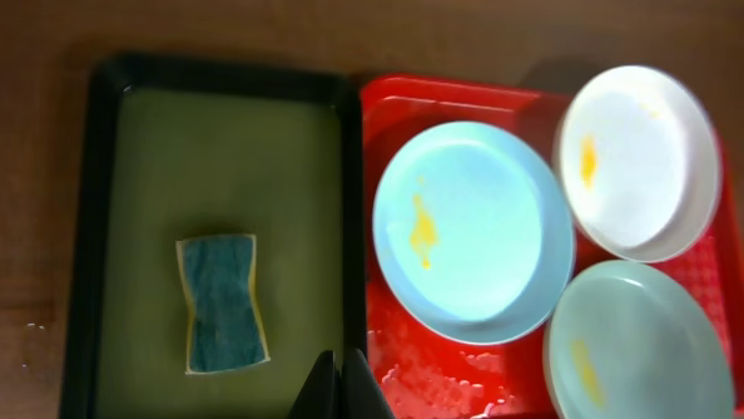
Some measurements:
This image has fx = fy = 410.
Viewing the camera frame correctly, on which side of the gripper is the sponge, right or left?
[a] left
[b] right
[a] left
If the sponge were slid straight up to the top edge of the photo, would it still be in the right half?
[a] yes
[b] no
[b] no
